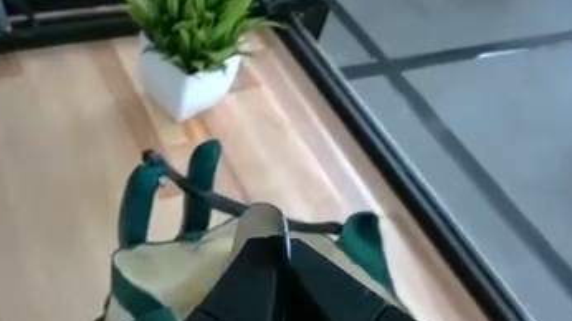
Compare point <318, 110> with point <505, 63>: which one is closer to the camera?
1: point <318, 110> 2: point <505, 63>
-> 1
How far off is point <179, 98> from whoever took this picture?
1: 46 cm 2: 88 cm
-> 1
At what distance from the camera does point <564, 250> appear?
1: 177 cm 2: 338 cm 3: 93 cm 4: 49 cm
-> 1
